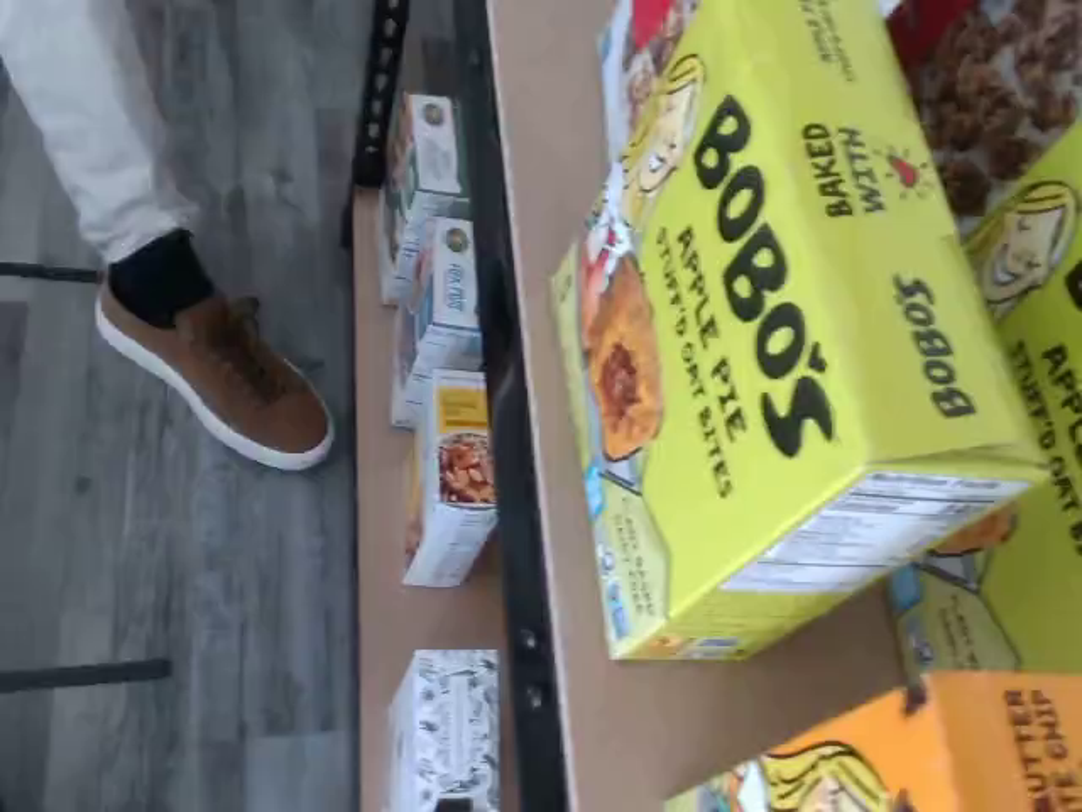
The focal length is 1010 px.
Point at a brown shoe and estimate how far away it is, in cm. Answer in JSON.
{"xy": [245, 393], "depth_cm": 107.8}
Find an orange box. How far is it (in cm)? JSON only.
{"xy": [971, 740], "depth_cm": 18.6}
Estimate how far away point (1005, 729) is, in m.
0.189
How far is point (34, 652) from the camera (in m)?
0.972
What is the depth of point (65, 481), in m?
1.058
